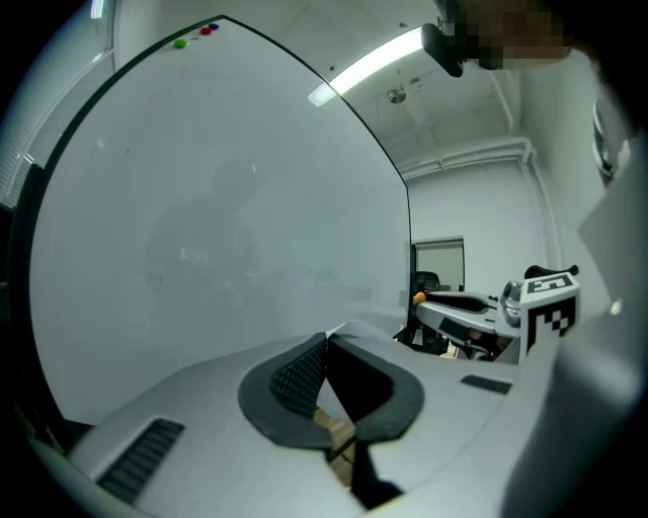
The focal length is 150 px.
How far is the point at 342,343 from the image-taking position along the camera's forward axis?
0.092 metres

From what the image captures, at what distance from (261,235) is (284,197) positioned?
77mm

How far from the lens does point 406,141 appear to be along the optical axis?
2016 mm

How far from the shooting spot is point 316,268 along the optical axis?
0.286m

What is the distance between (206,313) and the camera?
15.5cm

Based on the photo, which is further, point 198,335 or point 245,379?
point 198,335

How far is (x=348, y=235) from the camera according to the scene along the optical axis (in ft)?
1.205

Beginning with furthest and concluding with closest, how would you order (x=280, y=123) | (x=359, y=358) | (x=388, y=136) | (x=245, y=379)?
(x=388, y=136), (x=280, y=123), (x=359, y=358), (x=245, y=379)

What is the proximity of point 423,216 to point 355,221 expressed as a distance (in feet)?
7.900

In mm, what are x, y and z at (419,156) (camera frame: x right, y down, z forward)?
(1502, -1593, 1877)

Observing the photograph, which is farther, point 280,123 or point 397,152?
point 397,152

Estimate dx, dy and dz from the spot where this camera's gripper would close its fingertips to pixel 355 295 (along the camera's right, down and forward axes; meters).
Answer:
(0.076, 0.043, 0.270)

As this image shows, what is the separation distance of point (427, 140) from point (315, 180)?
116.51 inches

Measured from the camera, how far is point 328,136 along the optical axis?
332 mm

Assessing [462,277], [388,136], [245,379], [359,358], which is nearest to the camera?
[245,379]

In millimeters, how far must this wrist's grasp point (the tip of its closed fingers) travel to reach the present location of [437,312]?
134

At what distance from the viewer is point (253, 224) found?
0.673ft

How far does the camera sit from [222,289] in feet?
0.564

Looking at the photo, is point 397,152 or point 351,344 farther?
point 397,152

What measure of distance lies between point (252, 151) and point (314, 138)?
17.0 centimetres

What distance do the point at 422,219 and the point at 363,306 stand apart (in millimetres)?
2428

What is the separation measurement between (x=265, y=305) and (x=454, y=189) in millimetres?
2843

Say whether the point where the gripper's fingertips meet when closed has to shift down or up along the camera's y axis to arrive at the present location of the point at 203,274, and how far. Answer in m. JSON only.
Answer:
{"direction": "up", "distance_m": 0.034}

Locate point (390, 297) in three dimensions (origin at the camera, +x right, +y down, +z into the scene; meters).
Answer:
(0.263, 0.155, 0.559)

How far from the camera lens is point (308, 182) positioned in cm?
28.0

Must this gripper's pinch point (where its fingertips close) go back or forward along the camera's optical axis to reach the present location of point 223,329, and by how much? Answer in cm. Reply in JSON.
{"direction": "forward", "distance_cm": 5.8}

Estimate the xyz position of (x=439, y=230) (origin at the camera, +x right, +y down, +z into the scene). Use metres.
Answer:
(1.757, -0.427, 1.950)
